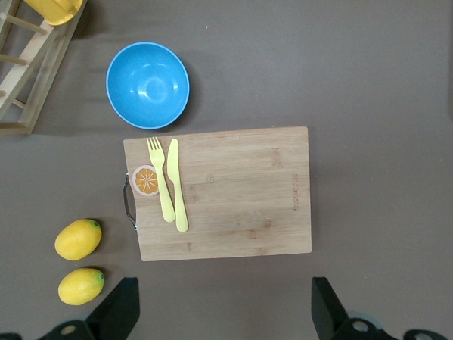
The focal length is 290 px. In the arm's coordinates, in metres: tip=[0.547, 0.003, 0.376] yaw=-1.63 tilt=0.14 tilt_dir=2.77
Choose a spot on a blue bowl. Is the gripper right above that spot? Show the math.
Blue bowl: pixel (147, 78)
Going straight down, the gripper lands at: (247, 161)
Error right in the image ≈ -0.168 m
Error up in the image ≈ 0.146 m
Image right, in the arm's axes = (cos(yaw), sin(yaw)) = (cos(-1.63), sin(-1.63)) = (-0.059, -0.998)
Image up, in the arm's axes = (-sin(yaw), cos(yaw)) = (0.998, -0.059)
Move = error right × image right + error up × image up = -0.168 × (-0.059, -0.998) + 0.146 × (0.998, -0.059) = (0.156, 0.159) m
Goal = tip + move = (0.547, 0.003) + (0.156, 0.159) = (0.703, 0.162) m
Distance to move = √(0.156² + 0.159²) = 0.223 m
Lined up (within 0.02 m)? 0.223 ≥ 0.02, so no
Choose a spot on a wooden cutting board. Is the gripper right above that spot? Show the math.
Wooden cutting board: pixel (246, 177)
Going straight down, the gripper lands at: (247, 161)
Error right in the image ≈ -0.002 m
Error up in the image ≈ -0.028 m
Image right, in the arm's axes = (cos(yaw), sin(yaw)) = (cos(-1.63), sin(-1.63)) = (-0.059, -0.998)
Image up, in the arm's axes = (-sin(yaw), cos(yaw)) = (0.998, -0.059)
Move = error right × image right + error up × image up = -0.002 × (-0.059, -0.998) + (-0.028) × (0.998, -0.059) = (-0.028, 0.004) m
Goal = tip + move = (0.547, 0.003) + (-0.028, 0.004) = (0.519, 0.007) m
Distance to move = √((-0.028)² + 0.004²) = 0.028 m
Lined up (within 0.02 m)? 0.028 ≥ 0.02, so no
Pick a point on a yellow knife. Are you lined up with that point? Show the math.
Yellow knife: pixel (172, 162)
Going straight down, the gripper lands at: (247, 161)
Error right in the image ≈ -0.134 m
Error up in the image ≈ 0.001 m
Image right, in the arm's axes = (cos(yaw), sin(yaw)) = (cos(-1.63), sin(-1.63)) = (-0.059, -0.998)
Image up, in the arm's axes = (-sin(yaw), cos(yaw)) = (0.998, -0.059)
Move = error right × image right + error up × image up = -0.134 × (-0.059, -0.998) + 0.001 × (0.998, -0.059) = (0.009, 0.134) m
Goal = tip + move = (0.547, 0.003) + (0.009, 0.134) = (0.556, 0.137) m
Distance to move = √(0.009² + 0.134²) = 0.134 m
Lined up (within 0.02 m)? 0.134 ≥ 0.02, so no
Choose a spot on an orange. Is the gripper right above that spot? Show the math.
Orange: pixel (145, 181)
Going straight down, the gripper lands at: (247, 161)
Error right in the image ≈ -0.185 m
Error up in the image ≈ -0.032 m
Image right, in the arm's axes = (cos(yaw), sin(yaw)) = (cos(-1.63), sin(-1.63)) = (-0.059, -0.998)
Image up, in the arm's axes = (-sin(yaw), cos(yaw)) = (0.998, -0.059)
Move = error right × image right + error up × image up = -0.185 × (-0.059, -0.998) + (-0.032) × (0.998, -0.059) = (-0.021, 0.187) m
Goal = tip + move = (0.547, 0.003) + (-0.021, 0.187) = (0.526, 0.190) m
Distance to move = √((-0.021)² + 0.187²) = 0.188 m
Lined up (within 0.02 m)? 0.188 ≥ 0.02, so no
